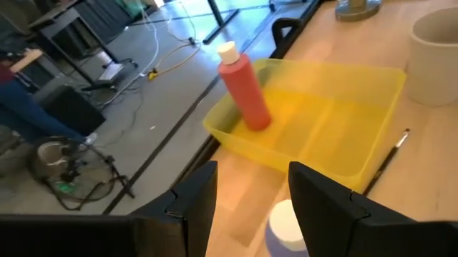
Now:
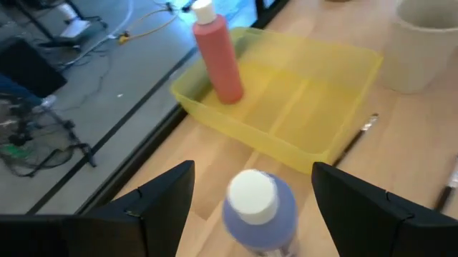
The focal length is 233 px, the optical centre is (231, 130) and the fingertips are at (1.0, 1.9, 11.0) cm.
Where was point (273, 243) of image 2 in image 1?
out of view
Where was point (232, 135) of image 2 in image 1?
[264, 162]
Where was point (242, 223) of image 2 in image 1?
[283, 248]
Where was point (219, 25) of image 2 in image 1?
[243, 63]
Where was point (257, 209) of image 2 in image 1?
[295, 237]
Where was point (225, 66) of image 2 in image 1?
[251, 98]
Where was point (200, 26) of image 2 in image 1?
[226, 65]
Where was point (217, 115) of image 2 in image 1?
[248, 144]
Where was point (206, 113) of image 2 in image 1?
[237, 143]
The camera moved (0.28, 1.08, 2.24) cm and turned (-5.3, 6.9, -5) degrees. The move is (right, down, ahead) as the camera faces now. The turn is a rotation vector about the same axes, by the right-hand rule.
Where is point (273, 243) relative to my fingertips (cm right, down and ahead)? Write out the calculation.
In image 1: out of view, so can't triangulate
Depth ≈ 14.1 cm
Right of the camera = (x - centre x) × depth / focal length = (273 - 231) × 14.1 / 233 = 2.5 cm
Down from the camera = (y - centre y) × depth / focal length = (243 - 130) × 14.1 / 233 = 6.8 cm
Offset = (right, down, depth) - fingertips = (2.5, 6.8, 14.1) - (1.0, 1.9, 11.0) = (1.5, 4.9, 3.1) cm
Would the fingertips close on that exact spot? no
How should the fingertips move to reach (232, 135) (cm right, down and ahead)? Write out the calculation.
In image 1: (264, 162)
Lens distortion: small
Corrected for the turn = (264, 162) rotated by (5.3, -6.9, 5) degrees = (234, 142)
Shift in y = 142 - 135 = 7 px, too small to triangulate
Depth ≈ 34.6 cm
Right of the camera ≈ 0.3 cm
Down from the camera ≈ 0.7 cm
Offset = (right, down, depth) - fingertips = (0.3, 0.7, 34.6) - (1.0, 1.9, 11.0) = (-0.7, -1.2, 23.6) cm
Would the fingertips close on that exact spot? no
